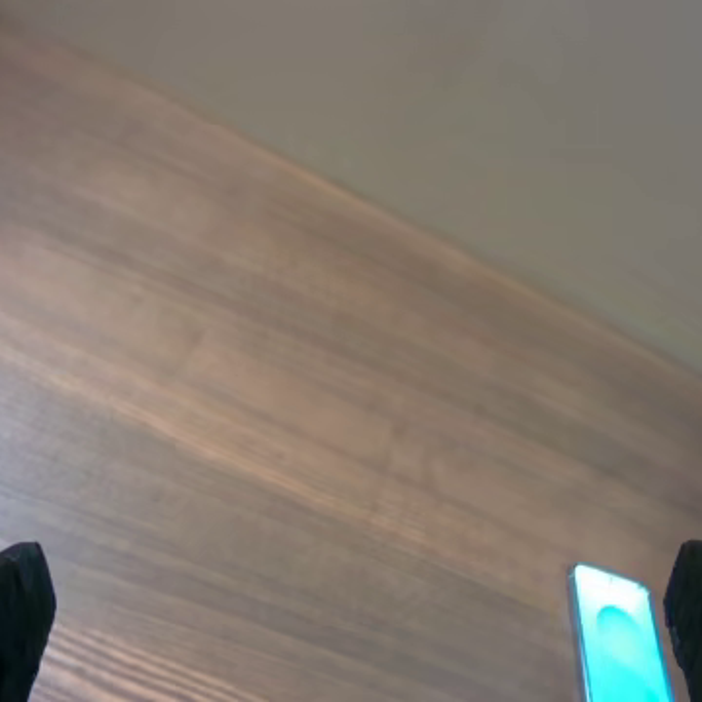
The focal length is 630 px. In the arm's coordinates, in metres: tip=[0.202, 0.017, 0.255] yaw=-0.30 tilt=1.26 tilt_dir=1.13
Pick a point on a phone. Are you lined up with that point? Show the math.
Phone: at (621, 650)
Going straight down, the gripper lands: below the image
Gap right in the image ≈ 0.315 m
Gap up in the image ≈ 0.115 m
Image right, in the arm's axes = (cos(yaw), sin(yaw)) = (cos(-0.30), sin(-0.30)) = (0.955, -0.296)
Image up, in the arm's axes = (-sin(yaw), cos(yaw)) = (0.296, 0.955)
Move = gap right × image right + gap up × image up = 0.315 × (0.955, -0.296) + 0.115 × (0.296, 0.955) = (0.335, 0.017) m
New position = tip + move = (0.202, 0.017) + (0.335, 0.017) = (0.537, 0.034) m
Distance to move = √(0.335² + 0.017²) = 0.335 m
Lined up (within 0.02 m)? 0.335 ≥ 0.02, so no
